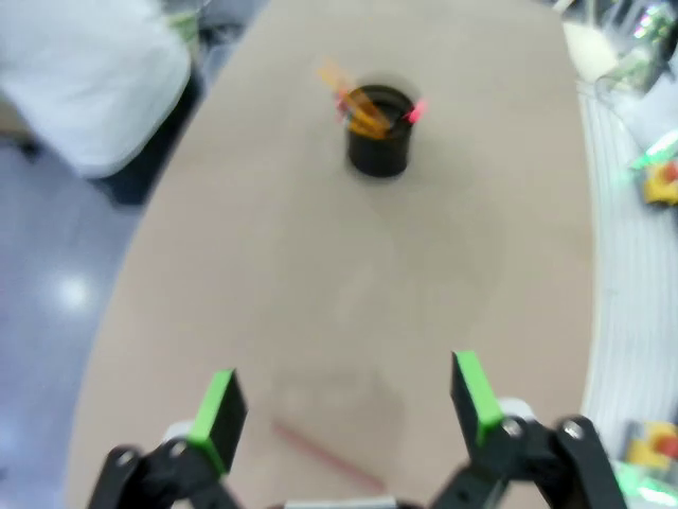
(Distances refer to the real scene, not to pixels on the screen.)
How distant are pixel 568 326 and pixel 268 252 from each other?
376 mm

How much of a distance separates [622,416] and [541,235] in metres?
0.365

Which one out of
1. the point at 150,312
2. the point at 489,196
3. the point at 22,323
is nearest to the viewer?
the point at 150,312

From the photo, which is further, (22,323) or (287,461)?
(22,323)

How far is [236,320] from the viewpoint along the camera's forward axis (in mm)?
426

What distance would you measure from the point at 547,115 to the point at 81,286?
1.781 metres

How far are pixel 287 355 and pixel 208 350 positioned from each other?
9.3 centimetres

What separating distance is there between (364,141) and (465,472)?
377mm

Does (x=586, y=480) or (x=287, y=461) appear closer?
(x=586, y=480)

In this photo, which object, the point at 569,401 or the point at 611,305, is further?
the point at 611,305

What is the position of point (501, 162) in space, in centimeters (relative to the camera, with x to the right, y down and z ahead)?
(22.2, -13.6, 48.7)

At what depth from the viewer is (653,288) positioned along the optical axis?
0.552 metres

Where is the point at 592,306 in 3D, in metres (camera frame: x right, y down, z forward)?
(0.321, 0.058, 0.414)

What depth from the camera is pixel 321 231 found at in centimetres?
45.9

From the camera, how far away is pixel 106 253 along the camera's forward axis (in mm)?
1488

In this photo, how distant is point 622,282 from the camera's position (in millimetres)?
560

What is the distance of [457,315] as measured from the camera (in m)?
0.419

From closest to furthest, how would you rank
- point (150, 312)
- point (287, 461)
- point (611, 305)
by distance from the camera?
point (287, 461), point (150, 312), point (611, 305)

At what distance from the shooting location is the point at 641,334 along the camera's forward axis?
1.728 feet

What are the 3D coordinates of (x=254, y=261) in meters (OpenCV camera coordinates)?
(-0.101, 0.000, 0.449)

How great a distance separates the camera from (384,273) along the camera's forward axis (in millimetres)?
439

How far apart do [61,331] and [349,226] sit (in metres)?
1.599

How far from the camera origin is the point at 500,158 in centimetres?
48.9
